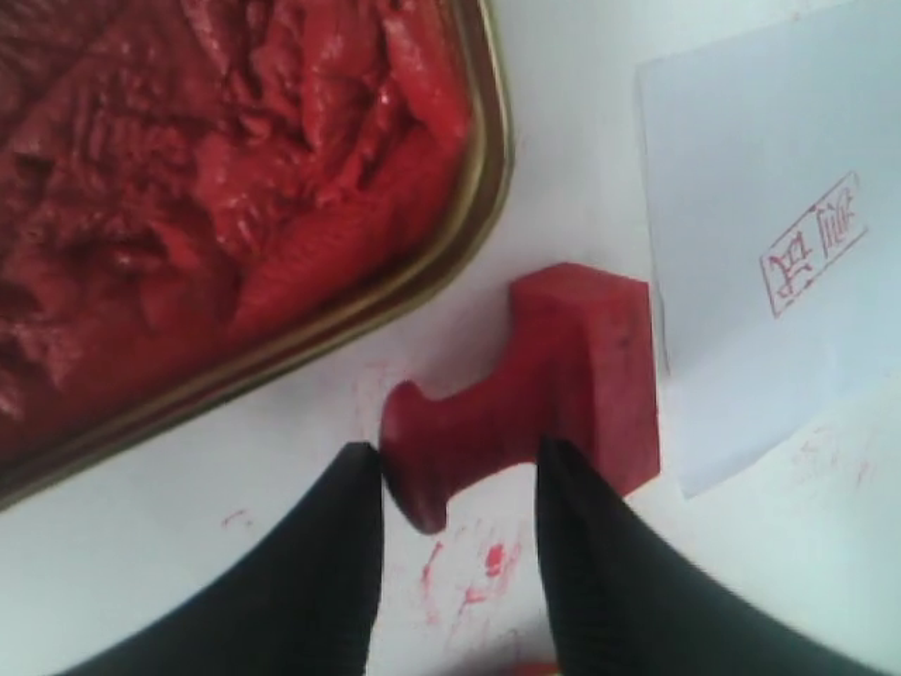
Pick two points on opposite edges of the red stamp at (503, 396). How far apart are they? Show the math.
True size ≈ 5.1 cm
Endpoints: (381, 421), (653, 367)
Size in pixels = √((653 − 381)² + (421 − 367)²) = 277 px
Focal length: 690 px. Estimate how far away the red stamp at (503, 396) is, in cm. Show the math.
Depth = focal length × true size ÷ size in pixels = 690 × 5.1 ÷ 277 = 12.7 cm
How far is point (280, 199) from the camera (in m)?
0.103
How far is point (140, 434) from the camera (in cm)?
10.1
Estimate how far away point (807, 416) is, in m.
0.193
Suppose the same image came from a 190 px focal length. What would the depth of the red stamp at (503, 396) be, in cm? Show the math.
Depth = focal length × true size ÷ size in pixels = 190 × 5.1 ÷ 277 = 3.5 cm
